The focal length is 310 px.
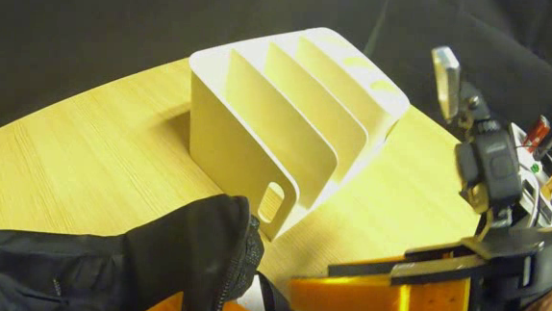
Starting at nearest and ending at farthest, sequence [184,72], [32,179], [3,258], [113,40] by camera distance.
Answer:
1. [3,258]
2. [32,179]
3. [113,40]
4. [184,72]

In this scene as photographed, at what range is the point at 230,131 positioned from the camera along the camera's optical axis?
15.08 inches

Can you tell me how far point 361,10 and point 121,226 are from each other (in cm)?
85.2

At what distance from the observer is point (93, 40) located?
18.31 inches

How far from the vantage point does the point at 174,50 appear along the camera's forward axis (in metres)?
0.64

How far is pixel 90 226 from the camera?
1.186ft

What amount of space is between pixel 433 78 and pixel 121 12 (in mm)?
1085

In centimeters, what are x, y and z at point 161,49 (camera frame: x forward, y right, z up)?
(61.2, -23.9, 27.3)

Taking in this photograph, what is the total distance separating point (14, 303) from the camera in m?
0.19

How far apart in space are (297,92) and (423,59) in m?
0.78

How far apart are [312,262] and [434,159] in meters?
0.47

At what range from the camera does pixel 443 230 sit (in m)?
0.55

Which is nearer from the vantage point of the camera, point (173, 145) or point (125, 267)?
point (125, 267)

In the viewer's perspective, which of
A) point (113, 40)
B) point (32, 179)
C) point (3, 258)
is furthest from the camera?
point (113, 40)

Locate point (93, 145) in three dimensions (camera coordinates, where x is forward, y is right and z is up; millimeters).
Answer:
(461, -309, 24)

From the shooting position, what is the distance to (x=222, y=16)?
2.144 ft

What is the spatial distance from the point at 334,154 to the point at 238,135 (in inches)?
5.01

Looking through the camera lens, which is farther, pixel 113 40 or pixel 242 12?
pixel 242 12

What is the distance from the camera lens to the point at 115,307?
0.24m

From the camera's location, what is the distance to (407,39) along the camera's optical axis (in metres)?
0.91

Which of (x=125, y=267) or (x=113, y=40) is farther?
(x=113, y=40)

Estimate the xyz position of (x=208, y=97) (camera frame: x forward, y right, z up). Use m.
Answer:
(0.384, -0.084, 0.085)

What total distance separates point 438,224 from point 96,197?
2.056ft
